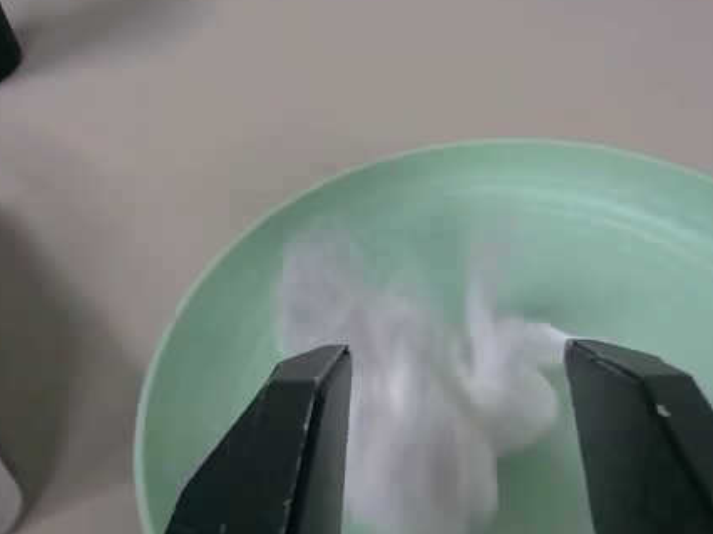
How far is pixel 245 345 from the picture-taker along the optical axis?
187mm

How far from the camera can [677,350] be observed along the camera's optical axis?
7.53 inches

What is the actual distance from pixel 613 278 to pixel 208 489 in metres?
0.177

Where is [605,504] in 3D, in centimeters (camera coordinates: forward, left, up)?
(8.3, -3.3, -3.1)

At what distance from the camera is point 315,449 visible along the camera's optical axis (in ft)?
0.229

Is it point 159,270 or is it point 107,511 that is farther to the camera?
point 159,270

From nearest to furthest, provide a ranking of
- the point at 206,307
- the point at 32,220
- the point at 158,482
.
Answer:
1. the point at 158,482
2. the point at 206,307
3. the point at 32,220

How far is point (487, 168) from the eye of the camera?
0.716 feet

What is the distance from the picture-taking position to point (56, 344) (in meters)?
0.215

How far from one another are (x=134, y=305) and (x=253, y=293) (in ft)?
0.187

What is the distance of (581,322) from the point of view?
0.202 m

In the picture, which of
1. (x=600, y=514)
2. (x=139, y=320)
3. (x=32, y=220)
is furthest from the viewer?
(x=32, y=220)

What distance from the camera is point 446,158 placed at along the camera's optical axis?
0.702 feet

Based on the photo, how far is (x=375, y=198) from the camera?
0.210 meters

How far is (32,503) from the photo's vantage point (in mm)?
176

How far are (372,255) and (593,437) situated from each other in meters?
0.123

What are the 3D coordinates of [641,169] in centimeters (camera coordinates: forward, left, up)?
(21.5, -9.4, 3.2)

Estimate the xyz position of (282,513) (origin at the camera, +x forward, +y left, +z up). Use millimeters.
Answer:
(62, 7, -23)

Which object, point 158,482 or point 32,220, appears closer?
point 158,482

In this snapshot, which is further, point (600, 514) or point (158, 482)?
point (158, 482)

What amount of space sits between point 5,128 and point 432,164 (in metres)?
0.214
